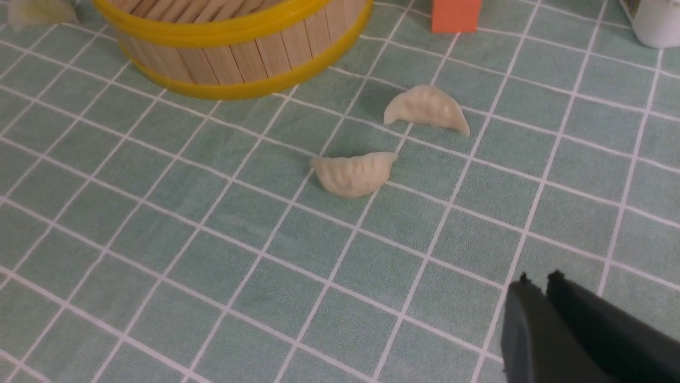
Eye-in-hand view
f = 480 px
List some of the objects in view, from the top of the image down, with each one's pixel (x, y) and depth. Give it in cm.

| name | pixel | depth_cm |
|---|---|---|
| bamboo steamer basket | [213, 49] | 33.1 |
| beige object | [263, 58] | 34.6 |
| beige dumpling | [423, 104] | 33.2 |
| beige dumpling | [355, 177] | 30.8 |

